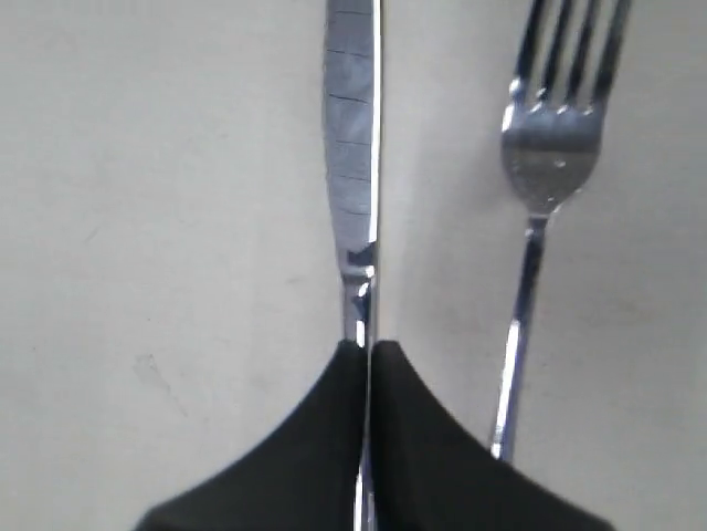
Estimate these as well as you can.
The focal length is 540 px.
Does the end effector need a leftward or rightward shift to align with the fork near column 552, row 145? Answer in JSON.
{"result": "right"}
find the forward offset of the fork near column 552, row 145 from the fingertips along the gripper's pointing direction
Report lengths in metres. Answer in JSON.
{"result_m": 0.049}
